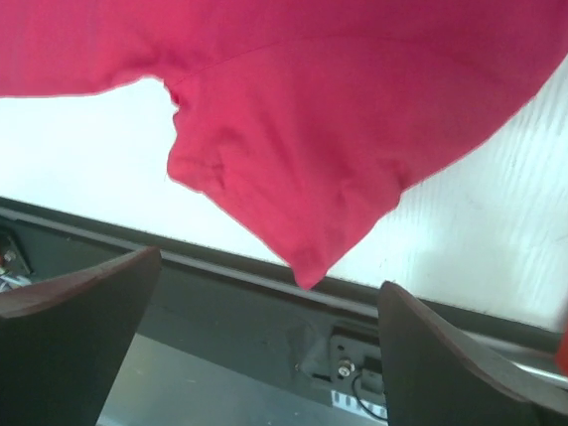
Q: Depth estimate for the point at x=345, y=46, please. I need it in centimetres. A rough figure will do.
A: 19 centimetres
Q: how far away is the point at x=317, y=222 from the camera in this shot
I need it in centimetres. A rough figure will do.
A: 26 centimetres
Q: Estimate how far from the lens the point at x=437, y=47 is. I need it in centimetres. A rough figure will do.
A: 18 centimetres
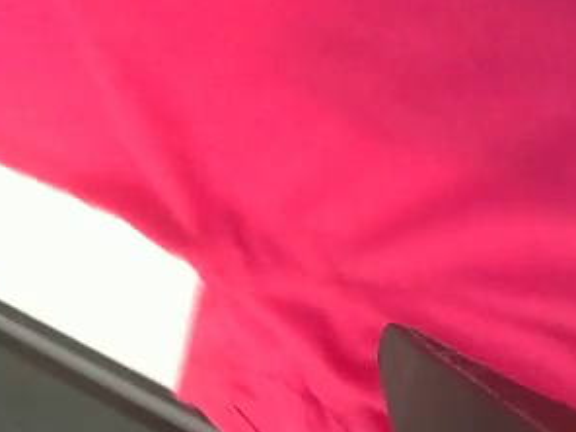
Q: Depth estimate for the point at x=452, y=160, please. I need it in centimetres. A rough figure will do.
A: 23 centimetres
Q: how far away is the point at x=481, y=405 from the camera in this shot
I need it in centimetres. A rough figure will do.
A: 11 centimetres
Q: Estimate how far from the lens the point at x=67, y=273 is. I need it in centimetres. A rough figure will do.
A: 35 centimetres
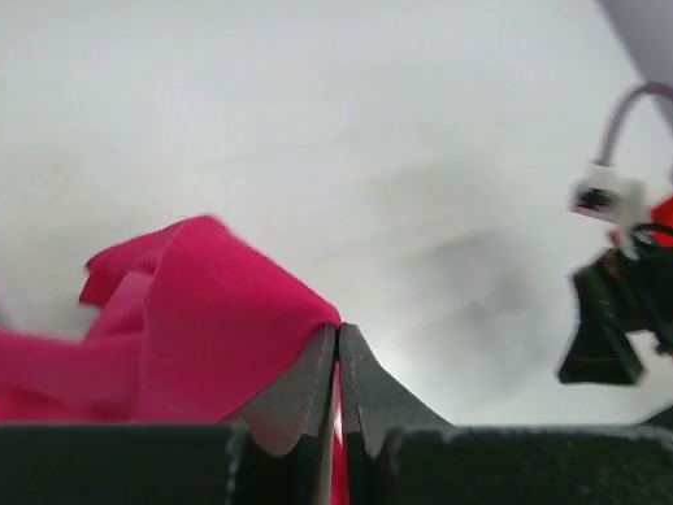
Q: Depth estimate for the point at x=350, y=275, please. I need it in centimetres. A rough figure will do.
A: 55 centimetres
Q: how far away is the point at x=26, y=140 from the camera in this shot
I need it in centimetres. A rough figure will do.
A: 51 centimetres
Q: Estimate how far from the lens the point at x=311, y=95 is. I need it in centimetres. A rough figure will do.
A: 61 centimetres
